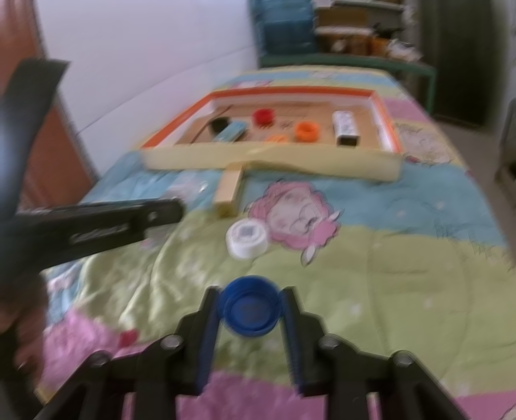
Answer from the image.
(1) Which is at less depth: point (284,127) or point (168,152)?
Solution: point (168,152)
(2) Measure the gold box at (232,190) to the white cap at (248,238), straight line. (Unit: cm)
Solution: 5.5
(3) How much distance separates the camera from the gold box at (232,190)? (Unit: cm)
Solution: 21.0
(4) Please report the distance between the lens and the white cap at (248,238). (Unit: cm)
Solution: 17.2
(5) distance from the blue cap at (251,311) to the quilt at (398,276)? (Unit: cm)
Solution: 10.4
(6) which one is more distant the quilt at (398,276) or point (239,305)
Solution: quilt at (398,276)
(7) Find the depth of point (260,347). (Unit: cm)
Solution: 12.3
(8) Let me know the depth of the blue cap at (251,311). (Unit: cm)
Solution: 10.7
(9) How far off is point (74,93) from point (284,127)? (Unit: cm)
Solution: 31.1
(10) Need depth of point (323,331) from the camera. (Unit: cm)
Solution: 8.1
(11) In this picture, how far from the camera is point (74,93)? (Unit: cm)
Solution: 25.4
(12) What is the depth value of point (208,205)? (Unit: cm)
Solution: 22.5
